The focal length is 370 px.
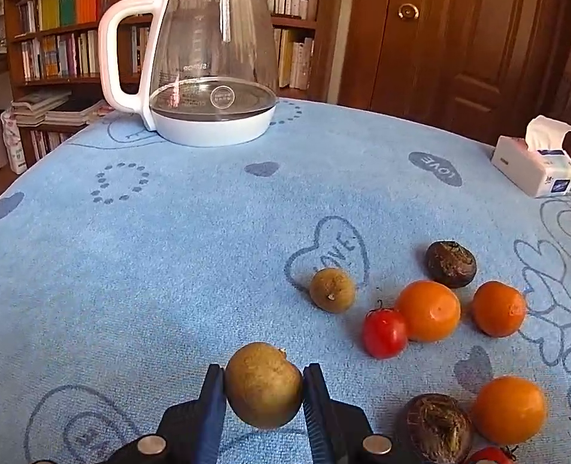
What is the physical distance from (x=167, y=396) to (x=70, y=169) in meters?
0.247

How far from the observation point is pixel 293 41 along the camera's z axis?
3.695ft

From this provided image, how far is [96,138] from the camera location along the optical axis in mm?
359

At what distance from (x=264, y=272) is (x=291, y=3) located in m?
1.158

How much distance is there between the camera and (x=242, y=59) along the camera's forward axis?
352mm

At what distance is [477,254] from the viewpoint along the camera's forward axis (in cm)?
28.4

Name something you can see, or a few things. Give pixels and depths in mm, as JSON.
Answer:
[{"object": "brown fruit", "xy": [263, 384], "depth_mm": 102}]

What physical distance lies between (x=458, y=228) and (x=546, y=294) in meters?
0.101

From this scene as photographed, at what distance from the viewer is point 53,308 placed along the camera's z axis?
0.609 feet

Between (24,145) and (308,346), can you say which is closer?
(308,346)

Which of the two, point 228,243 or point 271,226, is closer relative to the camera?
point 228,243

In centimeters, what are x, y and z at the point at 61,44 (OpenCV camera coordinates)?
(-103.3, -94.3, 135.6)

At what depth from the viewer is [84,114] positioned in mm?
1534

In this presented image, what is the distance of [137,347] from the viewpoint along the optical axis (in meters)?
0.178

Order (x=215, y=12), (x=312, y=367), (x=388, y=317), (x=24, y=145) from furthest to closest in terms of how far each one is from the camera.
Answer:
(x=24, y=145) → (x=215, y=12) → (x=388, y=317) → (x=312, y=367)

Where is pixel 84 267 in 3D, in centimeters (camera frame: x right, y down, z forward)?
(-13.1, 2.0, 21.4)

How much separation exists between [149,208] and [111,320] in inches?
4.26

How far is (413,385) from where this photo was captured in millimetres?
182
